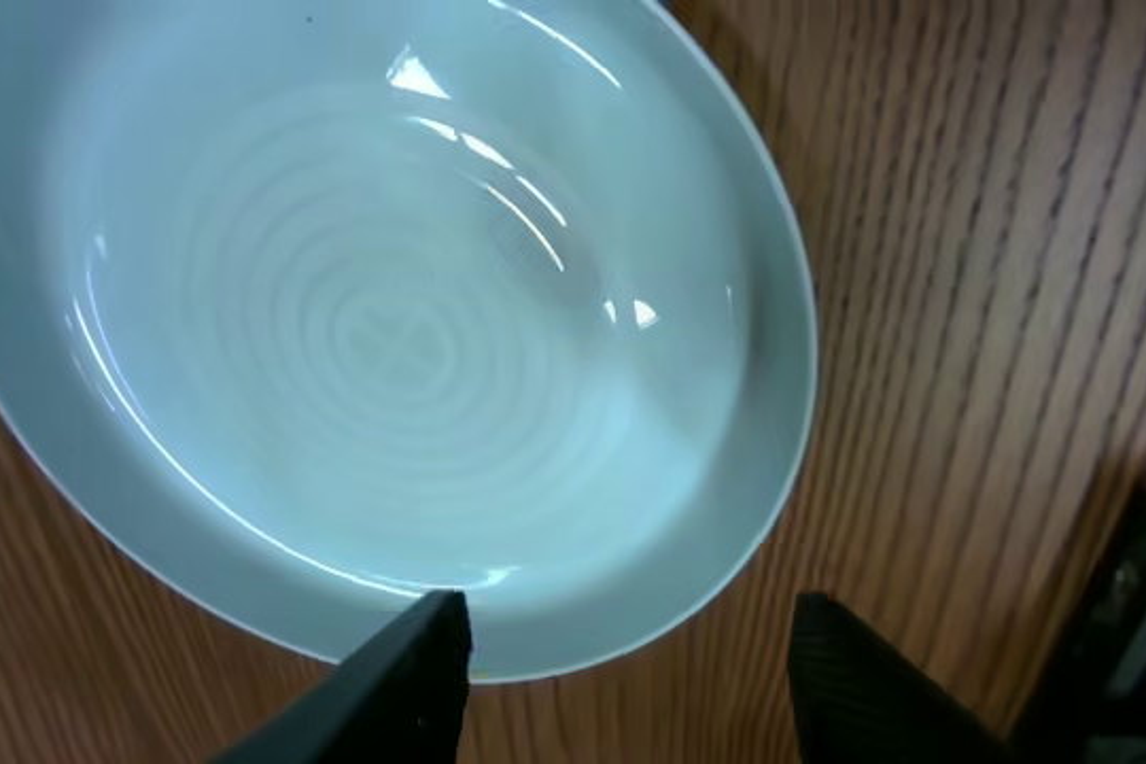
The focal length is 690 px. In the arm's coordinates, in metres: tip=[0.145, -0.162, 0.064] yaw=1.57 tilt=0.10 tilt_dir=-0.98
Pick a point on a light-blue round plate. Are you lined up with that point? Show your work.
Light-blue round plate: at (393, 319)
Spot straight below the gripper: (645, 388)
Error right in the image ≈ -0.057 m
Error up in the image ≈ 0.014 m
Image right, in the arm's axes = (cos(yaw), sin(yaw)) = (cos(1.57), sin(1.57)) = (0.001, 1.000)
Image up, in the arm's axes = (-sin(yaw), cos(yaw)) = (-1.000, 0.001)
Move = error right · image right + error up · image up = -0.057 · (0.001, 1.000) + 0.014 · (-1.000, 0.001) = (-0.014, -0.057) m
Target = tip + move = (0.145, -0.162) + (-0.014, -0.057) = (0.131, -0.219) m
Distance to move = √((-0.014)² + (-0.057)²) = 0.059 m
Lined up (within 0.02 m)? 0.059 ≥ 0.02, so no
